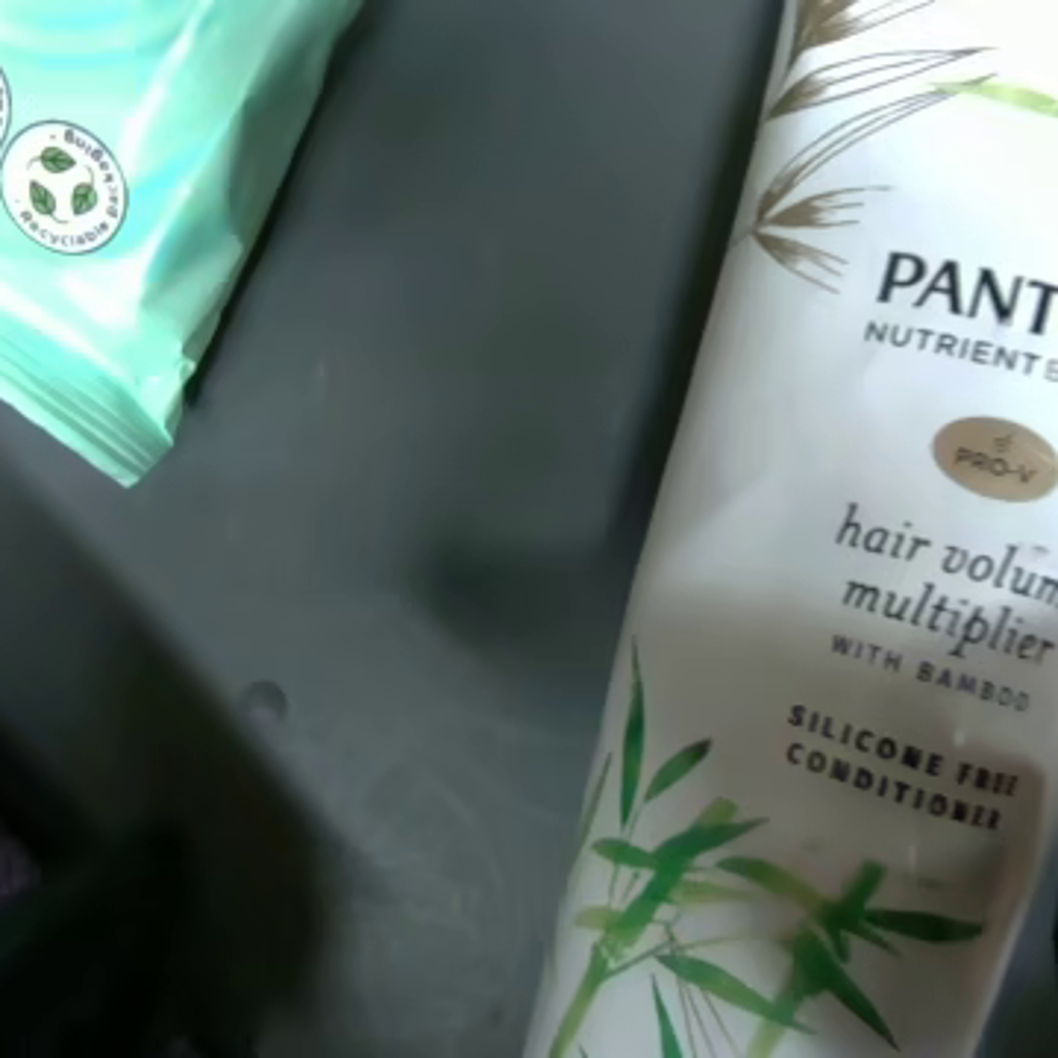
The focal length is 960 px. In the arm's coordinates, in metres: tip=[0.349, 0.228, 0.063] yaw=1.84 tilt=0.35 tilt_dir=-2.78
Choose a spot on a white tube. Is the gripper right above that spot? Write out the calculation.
White tube: pixel (1047, 166)
Where the gripper would land: (612, 739)
Error right in the image ≈ 0.047 m
Error up in the image ≈ 0.073 m
Image right, in the arm's axes = (cos(yaw), sin(yaw)) = (cos(1.84), sin(1.84)) = (-0.266, 0.964)
Image up, in the arm's axes = (-sin(yaw), cos(yaw)) = (-0.964, -0.266)
Move = error right × image right + error up × image up = 0.047 × (-0.266, 0.964) + 0.073 × (-0.964, -0.266) = (-0.083, 0.026) m
Target = tip + move = (0.349, 0.228) + (-0.083, 0.026) = (0.266, 0.254) m
Distance to move = √((-0.083)² + 0.026²) = 0.087 m
Lined up (within 0.02 m)? 0.087 ≥ 0.02, so no
